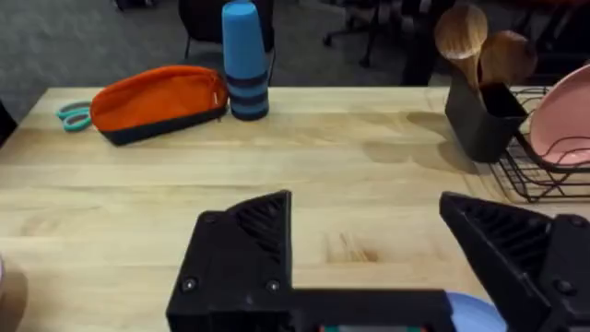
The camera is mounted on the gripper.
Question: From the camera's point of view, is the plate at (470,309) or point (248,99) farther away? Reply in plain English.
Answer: Depth comparison of point (248,99) and the plate at (470,309): the farther is point (248,99).

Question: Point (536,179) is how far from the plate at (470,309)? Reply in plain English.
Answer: As the crow flies, the plate at (470,309) to point (536,179) is 26.0 cm.

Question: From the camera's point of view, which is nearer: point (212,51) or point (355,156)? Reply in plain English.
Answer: In the depth comparison of point (212,51) and point (355,156), the closer one is point (355,156).

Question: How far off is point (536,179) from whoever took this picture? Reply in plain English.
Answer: Relative to the camera, point (536,179) sits at a depth of 52.8 cm.

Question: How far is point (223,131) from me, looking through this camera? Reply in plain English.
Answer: The estimated depth of point (223,131) from the camera is 59.7 cm.

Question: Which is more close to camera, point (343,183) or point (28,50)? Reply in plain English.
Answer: The nearer to the camera, of point (343,183) and point (28,50), is point (343,183).

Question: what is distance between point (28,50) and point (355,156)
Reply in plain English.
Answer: Point (28,50) and point (355,156) are 296.7 cm apart.

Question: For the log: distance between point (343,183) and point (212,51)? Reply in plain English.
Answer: Point (212,51) lies at a distance from point (343,183) of about 186.0 cm.

